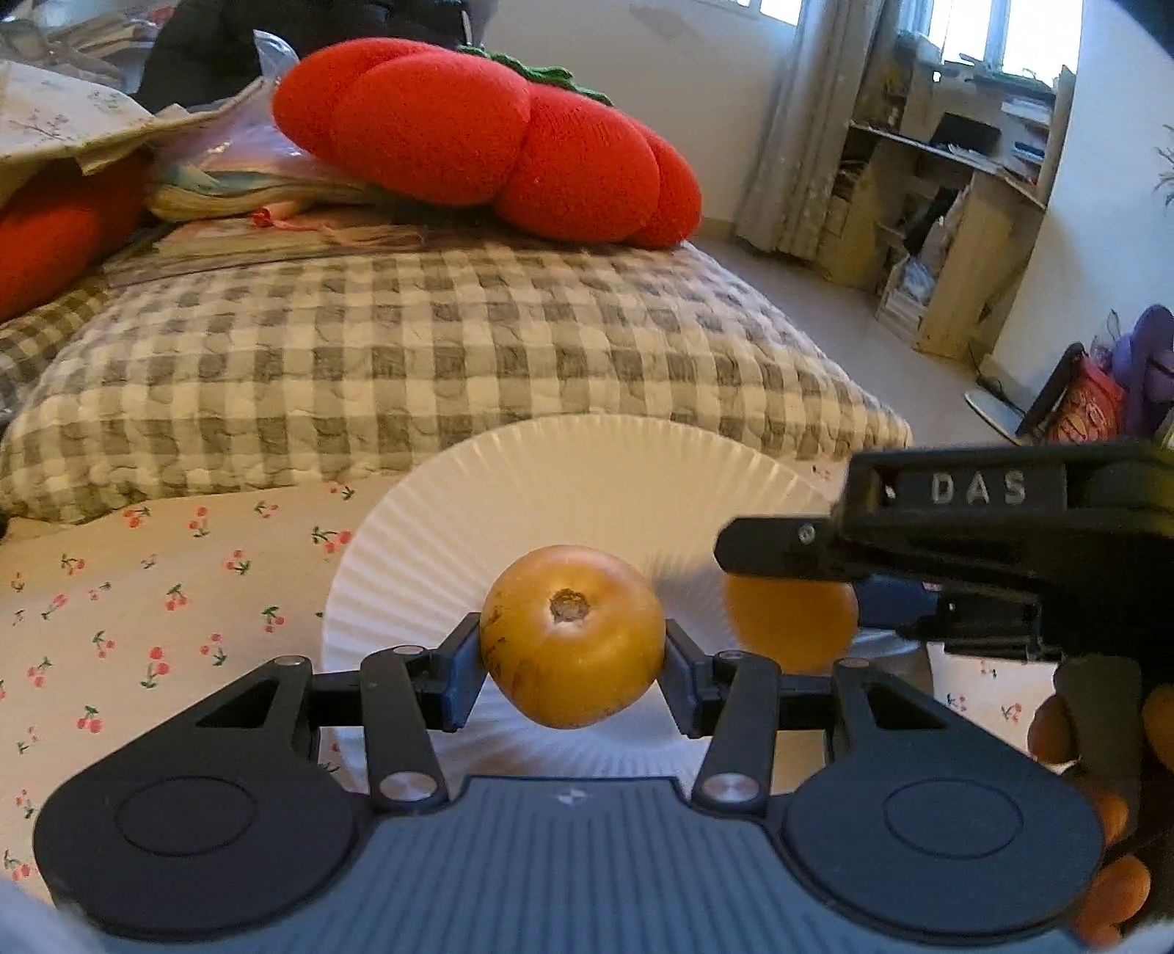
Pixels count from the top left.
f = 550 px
0.1 m wide hole, the round orange-brown fruit at <573, 635> pass or not
Reply YES or NO. YES
Now determine: the round orange-brown fruit at <573, 635> or the white paper plate at <513, 484>, which is farther from the camera? Reply in plain English. Checking the round orange-brown fruit at <573, 635> against the white paper plate at <513, 484>, the farther from the camera turns out to be the white paper plate.
From where this photo was taken, how far away is the grey checked quilt at <412, 351>? Reply in plain English. The depth of the grey checked quilt at <412, 351> is 0.253 m.
Guess how far the red tomato-shaped cushion at <478, 139> is from the lens. Reply in plain English. The estimated depth of the red tomato-shaped cushion at <478, 139> from the camera is 0.275 m.
